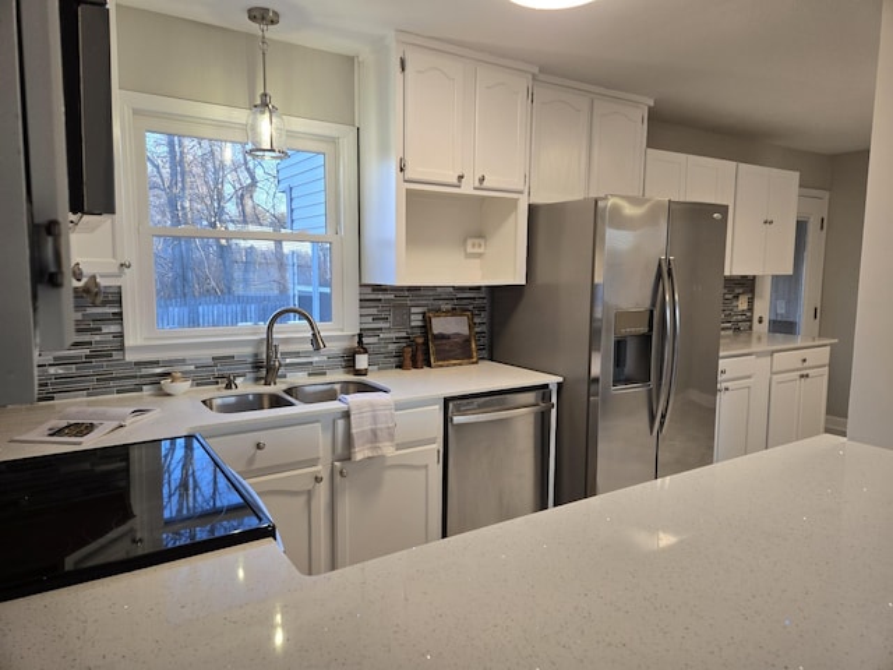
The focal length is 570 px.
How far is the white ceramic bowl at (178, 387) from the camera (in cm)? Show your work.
Edge pixels: (160, 387), (191, 387)
True size ≈ 12.5 cm
Size in the image = 191 − 160 = 31 px
Distance = focal length × true size / size in the image = 570 × 12.5 / 31 = 229.8 cm
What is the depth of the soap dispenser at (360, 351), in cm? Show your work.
Edge pixels: (361, 332), (361, 375)
True size ≈ 21.2 cm
Size in the image = 375 − 332 = 43 px
Distance = focal length × true size / size in the image = 570 × 21.2 / 43 = 281.0 cm
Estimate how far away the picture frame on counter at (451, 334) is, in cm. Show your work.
Edge pixels: (451, 309), (451, 366)
True size ≈ 31.1 cm
Size in the image = 366 − 309 = 57 px
Distance = focal length × true size / size in the image = 570 × 31.1 / 57 = 311.0 cm
